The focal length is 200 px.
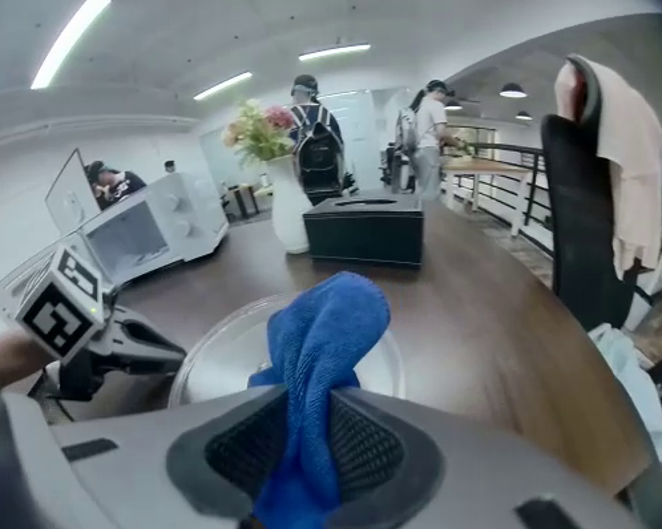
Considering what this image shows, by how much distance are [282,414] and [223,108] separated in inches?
228.32

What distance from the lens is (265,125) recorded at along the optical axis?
320 millimetres

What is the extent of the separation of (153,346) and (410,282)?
36.1cm

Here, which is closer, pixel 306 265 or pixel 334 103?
pixel 306 265

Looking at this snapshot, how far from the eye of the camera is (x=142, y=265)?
49.9cm

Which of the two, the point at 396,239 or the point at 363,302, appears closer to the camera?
the point at 363,302

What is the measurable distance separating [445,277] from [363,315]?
0.238 metres

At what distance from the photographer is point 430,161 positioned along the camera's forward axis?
1.797 m

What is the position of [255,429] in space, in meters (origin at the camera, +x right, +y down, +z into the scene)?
(-0.029, 0.067, 0.062)

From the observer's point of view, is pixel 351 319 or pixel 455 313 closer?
pixel 351 319

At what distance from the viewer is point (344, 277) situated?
0.141 m

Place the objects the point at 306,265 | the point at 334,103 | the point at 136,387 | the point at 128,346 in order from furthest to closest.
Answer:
the point at 334,103 → the point at 306,265 → the point at 136,387 → the point at 128,346

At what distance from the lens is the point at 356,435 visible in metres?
0.069

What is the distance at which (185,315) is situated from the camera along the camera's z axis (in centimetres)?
30.5

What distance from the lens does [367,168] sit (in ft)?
15.080

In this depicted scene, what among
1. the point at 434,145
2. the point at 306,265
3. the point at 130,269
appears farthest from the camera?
the point at 434,145

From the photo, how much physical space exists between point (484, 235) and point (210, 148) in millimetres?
5574

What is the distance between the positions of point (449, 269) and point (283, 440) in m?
0.333

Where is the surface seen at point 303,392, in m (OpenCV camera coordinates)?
(-0.013, 0.069, 0.094)

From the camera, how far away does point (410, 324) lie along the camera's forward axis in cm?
22.8

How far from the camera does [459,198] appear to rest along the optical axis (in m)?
3.418

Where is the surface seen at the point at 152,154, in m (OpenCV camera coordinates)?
(-3.467, -2.336, 2.896)

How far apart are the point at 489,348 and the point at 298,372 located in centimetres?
20.8
